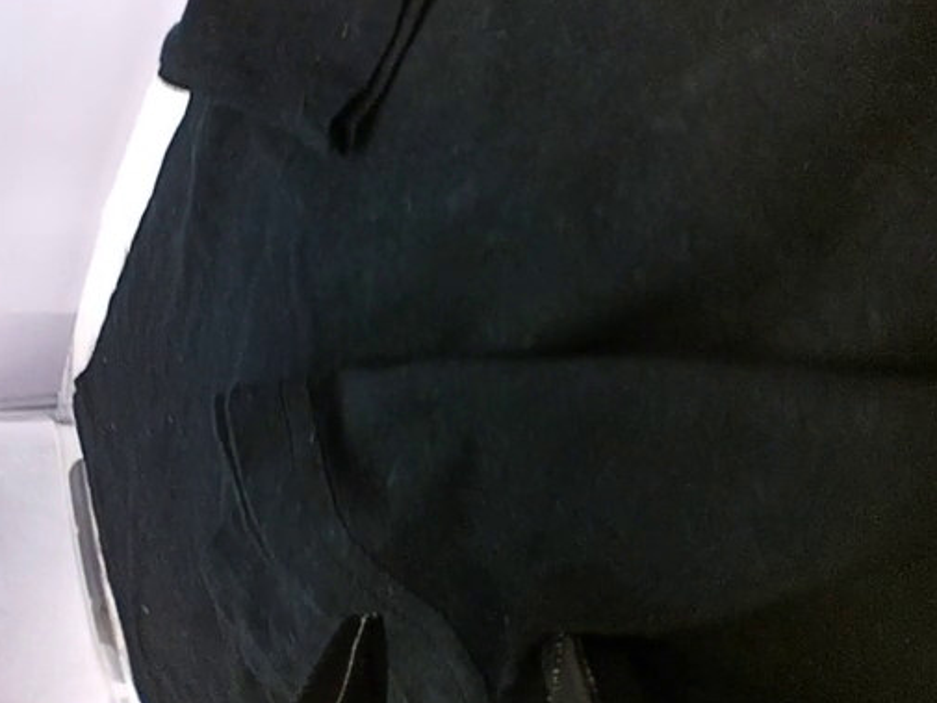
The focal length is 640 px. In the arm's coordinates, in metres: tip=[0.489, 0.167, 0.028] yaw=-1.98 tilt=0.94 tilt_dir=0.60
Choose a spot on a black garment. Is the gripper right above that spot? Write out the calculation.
Black garment: pixel (592, 275)
Where the gripper would land: (501, 624)
Offset right in the image ≈ 0.015 m
Offset up in the image ≈ 0.058 m
Image right, in the arm's axes = (cos(yaw), sin(yaw)) = (cos(-1.98), sin(-1.98)) = (-0.398, -0.917)
Image up, in the arm's axes = (-sin(yaw), cos(yaw)) = (0.917, -0.398)
Move = offset right * image right + offset up * image up = 0.015 * (-0.398, -0.917) + 0.058 * (0.917, -0.398) = (0.047, -0.037) m
Goal = tip + move = (0.489, 0.167) + (0.047, -0.037) = (0.536, 0.130) m
Length of the move = sqrt(0.047^2 + (-0.037)^2) = 0.060 m
Lined up (within 0.02 m)? 0.060 >= 0.02, so no
